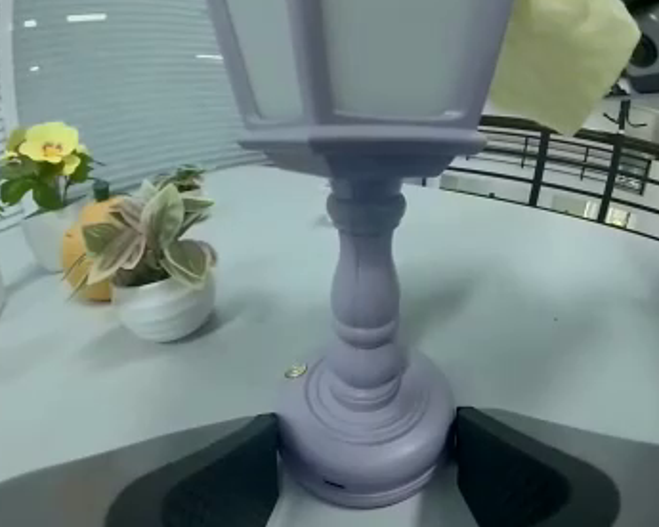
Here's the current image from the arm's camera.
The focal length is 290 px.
Query: Pick the farther one: pixel x=203, y=104 or pixel x=220, y=340.
Result: pixel x=203, y=104
Query: What distance is pixel x=516, y=409 from the camera at, in mm? No need to be exact.
Result: 105
Query: So which is further, pixel x=446, y=337 or pixel x=554, y=386?
Result: pixel x=446, y=337
